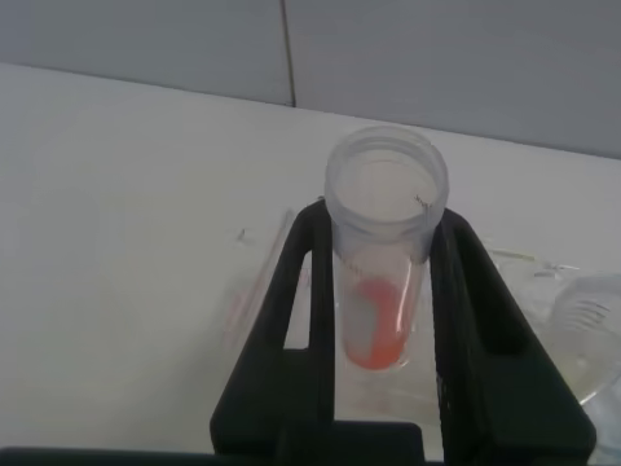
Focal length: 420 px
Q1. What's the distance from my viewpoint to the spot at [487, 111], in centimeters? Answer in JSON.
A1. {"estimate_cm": 34.6}

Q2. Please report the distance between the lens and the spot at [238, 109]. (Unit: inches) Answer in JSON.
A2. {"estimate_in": 16.1}

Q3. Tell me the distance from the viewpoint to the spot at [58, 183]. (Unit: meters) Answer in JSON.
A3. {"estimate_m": 0.366}

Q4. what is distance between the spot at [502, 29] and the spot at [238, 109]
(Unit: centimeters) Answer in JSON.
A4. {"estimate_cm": 23.9}

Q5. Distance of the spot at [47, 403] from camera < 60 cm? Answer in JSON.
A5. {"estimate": true}

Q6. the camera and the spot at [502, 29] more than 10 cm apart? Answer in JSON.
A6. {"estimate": true}

